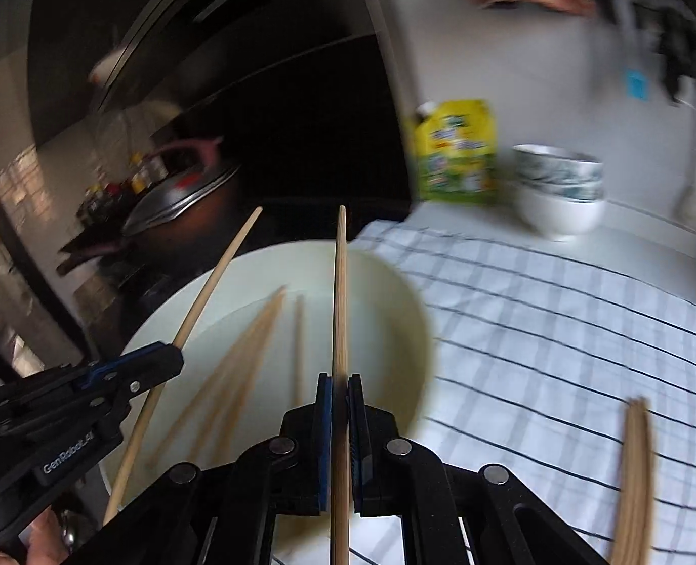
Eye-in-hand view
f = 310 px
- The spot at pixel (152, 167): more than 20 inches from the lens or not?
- Yep
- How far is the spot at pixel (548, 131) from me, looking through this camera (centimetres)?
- About 35.5 centimetres.
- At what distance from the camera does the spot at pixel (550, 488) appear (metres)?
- 0.147 metres.
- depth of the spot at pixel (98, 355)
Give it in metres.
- The spot at pixel (98, 355) sits about 0.399 metres away.
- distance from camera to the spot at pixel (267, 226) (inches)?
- Close to 17.7 inches.
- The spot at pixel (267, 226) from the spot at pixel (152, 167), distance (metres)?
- 0.835 metres or so.
